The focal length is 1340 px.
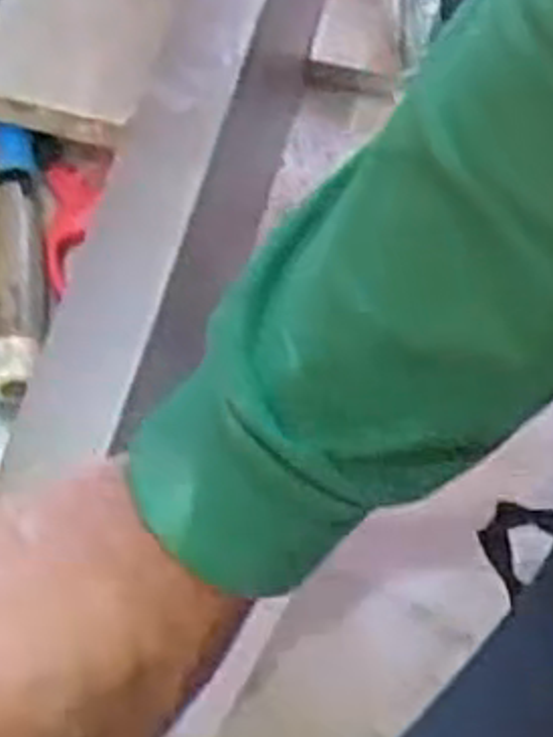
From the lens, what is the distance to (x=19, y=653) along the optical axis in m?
0.355

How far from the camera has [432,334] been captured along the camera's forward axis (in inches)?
13.35

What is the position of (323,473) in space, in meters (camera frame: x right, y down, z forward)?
(0.013, 0.028, 0.357)

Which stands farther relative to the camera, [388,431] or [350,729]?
[350,729]

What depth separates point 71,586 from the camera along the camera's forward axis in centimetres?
36.8

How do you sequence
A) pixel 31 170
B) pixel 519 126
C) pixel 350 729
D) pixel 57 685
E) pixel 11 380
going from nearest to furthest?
pixel 519 126 < pixel 57 685 < pixel 350 729 < pixel 11 380 < pixel 31 170

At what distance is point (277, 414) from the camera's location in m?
0.354

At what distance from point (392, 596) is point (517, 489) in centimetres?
5.6

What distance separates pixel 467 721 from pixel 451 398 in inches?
3.34

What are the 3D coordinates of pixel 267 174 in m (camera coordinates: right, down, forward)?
(-0.005, -0.105, 0.761)

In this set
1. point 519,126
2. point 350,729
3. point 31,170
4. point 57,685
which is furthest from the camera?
point 31,170

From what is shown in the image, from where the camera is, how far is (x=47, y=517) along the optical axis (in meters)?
0.388

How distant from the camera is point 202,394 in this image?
373 mm

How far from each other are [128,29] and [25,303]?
0.184 metres

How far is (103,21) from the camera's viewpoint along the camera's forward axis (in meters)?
0.757

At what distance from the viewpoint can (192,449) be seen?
0.368m

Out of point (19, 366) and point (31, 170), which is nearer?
point (19, 366)

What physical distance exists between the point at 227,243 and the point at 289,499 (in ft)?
1.294

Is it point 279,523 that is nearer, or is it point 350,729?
point 279,523

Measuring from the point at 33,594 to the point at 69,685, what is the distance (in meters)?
0.027

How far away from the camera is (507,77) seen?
326 millimetres

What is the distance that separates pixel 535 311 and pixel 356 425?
0.055 metres

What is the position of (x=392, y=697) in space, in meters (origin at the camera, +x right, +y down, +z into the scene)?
(0.038, 0.108, 0.432)
